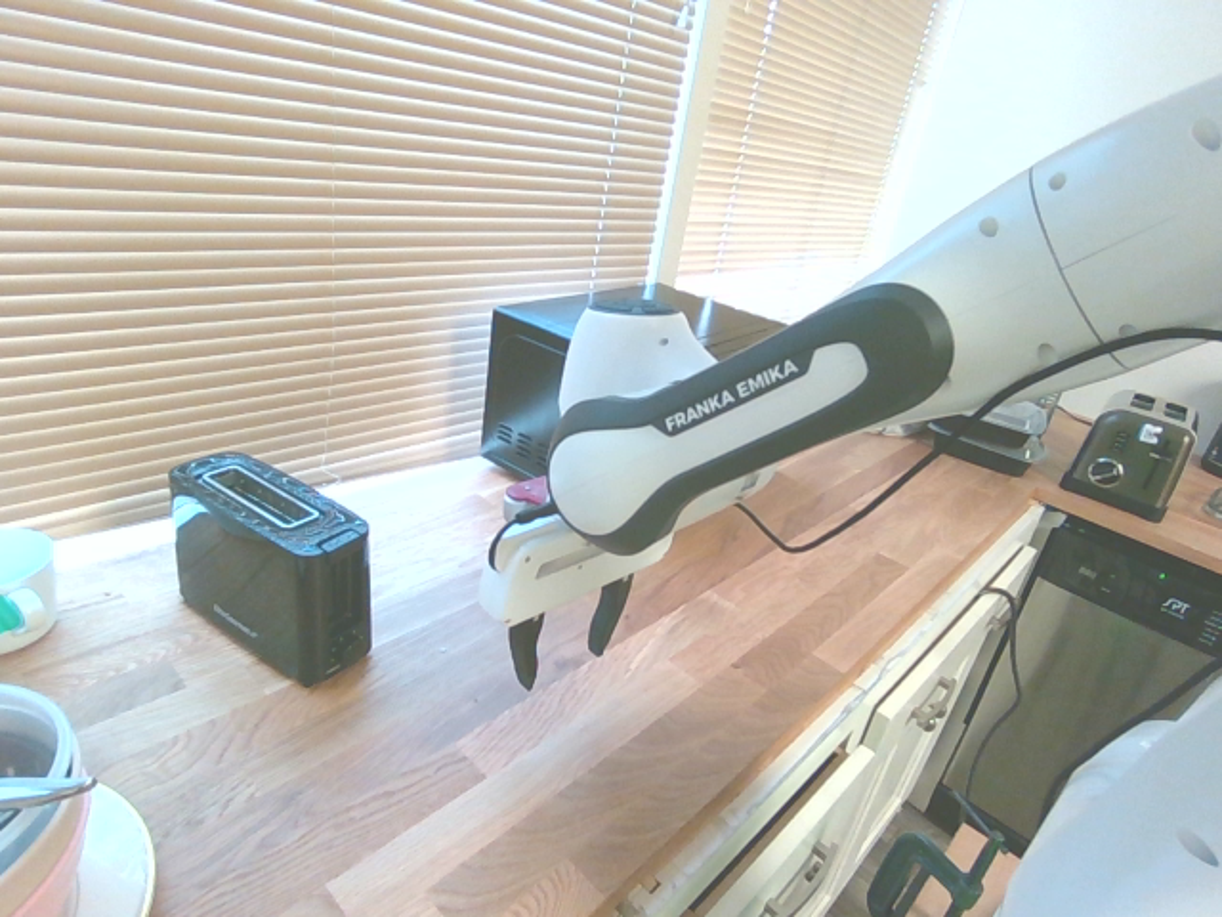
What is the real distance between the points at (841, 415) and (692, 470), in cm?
8.7
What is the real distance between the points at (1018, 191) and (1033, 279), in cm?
4.6
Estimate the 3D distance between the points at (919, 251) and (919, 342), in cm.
5.3
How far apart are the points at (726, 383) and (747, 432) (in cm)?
2.8
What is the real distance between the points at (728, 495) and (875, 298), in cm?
18.0
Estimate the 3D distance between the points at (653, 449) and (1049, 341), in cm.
19.8
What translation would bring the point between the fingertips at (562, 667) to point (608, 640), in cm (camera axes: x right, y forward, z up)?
4.2, 1.7, 2.1
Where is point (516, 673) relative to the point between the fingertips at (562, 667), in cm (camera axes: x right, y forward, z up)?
-3.8, -3.3, 0.4
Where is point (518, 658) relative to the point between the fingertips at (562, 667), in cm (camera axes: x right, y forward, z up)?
-3.5, -4.7, 2.1
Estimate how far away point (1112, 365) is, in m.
0.350
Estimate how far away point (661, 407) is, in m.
0.424
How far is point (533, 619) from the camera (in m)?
0.628
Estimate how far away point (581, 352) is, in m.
0.553
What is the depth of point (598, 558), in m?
0.643
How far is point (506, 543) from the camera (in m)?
0.574
